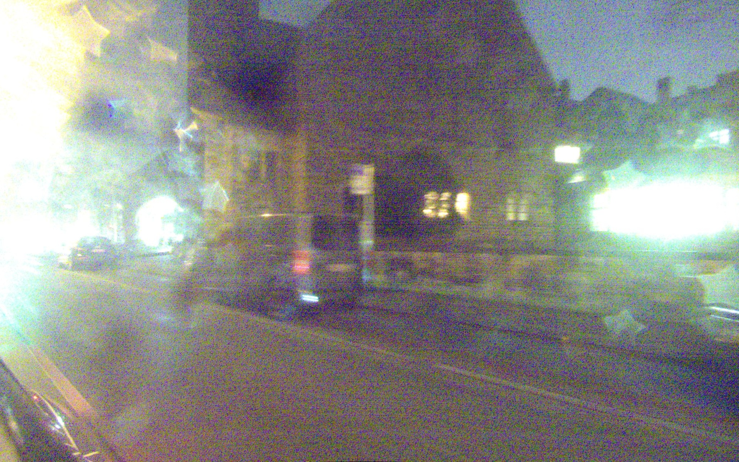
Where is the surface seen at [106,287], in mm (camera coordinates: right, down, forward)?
(-7686, 1683, 11466)

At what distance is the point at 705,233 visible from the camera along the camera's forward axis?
2097 centimetres

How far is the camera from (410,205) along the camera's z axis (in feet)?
58.8

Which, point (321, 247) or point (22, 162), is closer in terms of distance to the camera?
point (321, 247)

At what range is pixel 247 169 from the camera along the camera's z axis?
63.2 ft

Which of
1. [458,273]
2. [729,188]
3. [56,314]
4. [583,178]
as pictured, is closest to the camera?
[56,314]

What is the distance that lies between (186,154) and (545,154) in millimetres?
35408

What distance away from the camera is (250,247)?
7131 millimetres

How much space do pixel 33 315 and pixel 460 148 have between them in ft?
63.1

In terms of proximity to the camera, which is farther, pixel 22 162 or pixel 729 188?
pixel 22 162

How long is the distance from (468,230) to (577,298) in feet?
49.1

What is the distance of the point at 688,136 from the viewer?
33738 millimetres

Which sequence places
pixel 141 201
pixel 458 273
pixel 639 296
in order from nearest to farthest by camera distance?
pixel 639 296, pixel 458 273, pixel 141 201

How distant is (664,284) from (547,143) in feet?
66.5

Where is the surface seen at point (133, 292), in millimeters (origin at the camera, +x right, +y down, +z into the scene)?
(-6313, 1662, 10526)

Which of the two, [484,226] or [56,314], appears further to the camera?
[484,226]

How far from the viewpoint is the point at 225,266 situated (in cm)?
781

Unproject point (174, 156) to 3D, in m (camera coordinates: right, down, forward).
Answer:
(-20.24, -7.60, 41.11)

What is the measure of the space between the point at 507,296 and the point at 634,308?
2.10 m

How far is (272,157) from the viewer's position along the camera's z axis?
20027mm

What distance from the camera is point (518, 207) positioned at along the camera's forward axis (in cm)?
2336

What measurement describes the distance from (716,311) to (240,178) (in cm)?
1796

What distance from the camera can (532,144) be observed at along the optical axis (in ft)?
78.1
